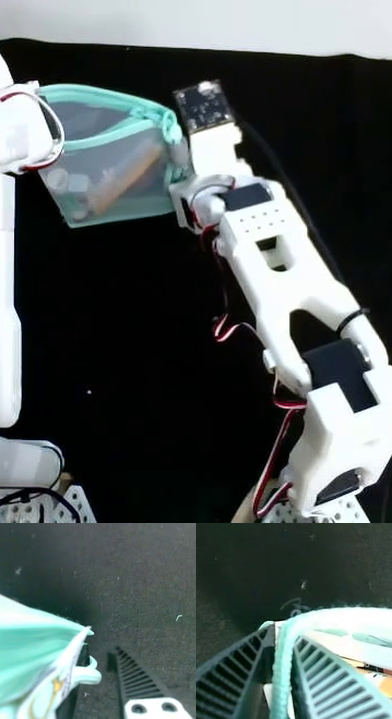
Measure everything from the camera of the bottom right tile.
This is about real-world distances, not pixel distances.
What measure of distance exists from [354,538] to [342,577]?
0.094 ft

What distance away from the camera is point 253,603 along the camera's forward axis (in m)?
0.244

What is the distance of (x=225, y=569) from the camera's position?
24.0 centimetres

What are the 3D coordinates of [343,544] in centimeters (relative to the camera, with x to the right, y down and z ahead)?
(3.4, -5.3, 25.2)

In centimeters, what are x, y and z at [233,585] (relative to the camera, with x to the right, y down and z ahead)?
(-4.0, -2.3, 24.2)

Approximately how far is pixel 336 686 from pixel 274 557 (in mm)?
157

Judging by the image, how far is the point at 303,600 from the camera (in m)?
0.247

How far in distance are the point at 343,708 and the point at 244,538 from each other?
172 millimetres

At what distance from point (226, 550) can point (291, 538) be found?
0.044 meters

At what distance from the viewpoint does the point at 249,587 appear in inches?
9.60

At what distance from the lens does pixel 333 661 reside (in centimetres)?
11.2

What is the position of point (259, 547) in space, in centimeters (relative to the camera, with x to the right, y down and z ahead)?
(-2.3, -4.9, 24.4)

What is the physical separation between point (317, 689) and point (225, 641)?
0.147 meters

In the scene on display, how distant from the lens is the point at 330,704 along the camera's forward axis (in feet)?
0.314

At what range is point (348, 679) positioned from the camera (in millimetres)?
104

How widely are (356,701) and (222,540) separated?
173 millimetres

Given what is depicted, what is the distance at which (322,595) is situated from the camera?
0.821ft

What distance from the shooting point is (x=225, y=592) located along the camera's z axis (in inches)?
9.47
